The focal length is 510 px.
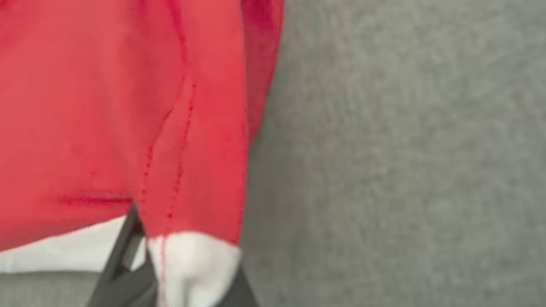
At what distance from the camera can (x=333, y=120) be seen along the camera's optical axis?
0.13 m

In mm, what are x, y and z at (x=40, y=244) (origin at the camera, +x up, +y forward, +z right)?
(-29, 149, -72)

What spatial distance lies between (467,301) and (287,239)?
0.04 metres

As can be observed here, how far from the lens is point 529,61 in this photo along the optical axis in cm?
11.5

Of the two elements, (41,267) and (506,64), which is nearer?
(506,64)

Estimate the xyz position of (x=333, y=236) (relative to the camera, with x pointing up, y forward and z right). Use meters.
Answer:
(-0.018, 0.117, 0.013)

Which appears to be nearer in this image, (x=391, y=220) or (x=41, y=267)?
(x=391, y=220)

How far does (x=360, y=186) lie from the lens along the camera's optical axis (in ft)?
0.39

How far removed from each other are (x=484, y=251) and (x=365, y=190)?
25 mm

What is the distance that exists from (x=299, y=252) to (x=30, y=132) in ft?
0.33

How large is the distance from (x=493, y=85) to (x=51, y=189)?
11.9cm

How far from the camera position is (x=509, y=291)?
99 millimetres

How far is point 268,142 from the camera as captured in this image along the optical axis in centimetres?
13.4

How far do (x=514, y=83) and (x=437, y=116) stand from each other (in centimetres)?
1.5

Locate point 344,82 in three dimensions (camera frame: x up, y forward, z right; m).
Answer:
(0.017, 0.132, 0.017)

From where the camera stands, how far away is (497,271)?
0.333 feet

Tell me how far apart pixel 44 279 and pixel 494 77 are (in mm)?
135

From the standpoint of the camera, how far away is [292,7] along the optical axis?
0.15 meters

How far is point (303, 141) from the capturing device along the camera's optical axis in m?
0.13

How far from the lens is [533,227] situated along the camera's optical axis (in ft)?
0.34
